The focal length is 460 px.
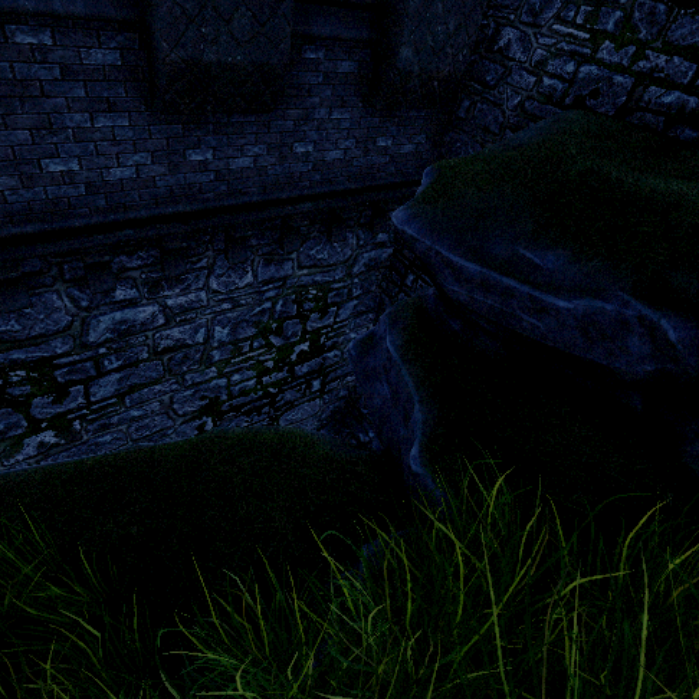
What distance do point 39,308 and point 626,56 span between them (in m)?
8.21

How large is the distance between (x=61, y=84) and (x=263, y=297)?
4672 millimetres

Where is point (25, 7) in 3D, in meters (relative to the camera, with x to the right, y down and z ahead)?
(-2.77, -2.93, 3.83)

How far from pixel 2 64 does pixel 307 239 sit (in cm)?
487

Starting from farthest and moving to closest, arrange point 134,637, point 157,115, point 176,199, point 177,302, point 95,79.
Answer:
point 177,302, point 176,199, point 157,115, point 95,79, point 134,637

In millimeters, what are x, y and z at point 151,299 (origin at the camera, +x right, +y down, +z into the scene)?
(-3088, -809, 7244)

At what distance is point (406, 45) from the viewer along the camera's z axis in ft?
18.5

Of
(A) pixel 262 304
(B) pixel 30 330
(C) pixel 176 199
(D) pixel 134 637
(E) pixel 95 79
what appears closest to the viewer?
(D) pixel 134 637

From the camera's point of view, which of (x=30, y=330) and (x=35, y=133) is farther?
(x=30, y=330)

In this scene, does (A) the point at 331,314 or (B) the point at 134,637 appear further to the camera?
(A) the point at 331,314

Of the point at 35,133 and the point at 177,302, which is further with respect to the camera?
the point at 177,302

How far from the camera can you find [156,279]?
7046mm

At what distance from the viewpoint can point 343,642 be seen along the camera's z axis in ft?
6.15

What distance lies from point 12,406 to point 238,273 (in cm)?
388

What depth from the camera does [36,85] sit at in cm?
429

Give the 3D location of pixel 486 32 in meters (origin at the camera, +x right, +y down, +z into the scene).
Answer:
(2.09, -4.83, 6.64)

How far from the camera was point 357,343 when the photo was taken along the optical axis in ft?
17.6

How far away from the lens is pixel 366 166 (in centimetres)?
728

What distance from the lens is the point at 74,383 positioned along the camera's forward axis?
7.45 metres

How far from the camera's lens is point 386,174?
302 inches

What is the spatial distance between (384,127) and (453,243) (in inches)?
145

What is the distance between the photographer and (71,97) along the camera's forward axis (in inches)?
177

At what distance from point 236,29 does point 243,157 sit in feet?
5.54
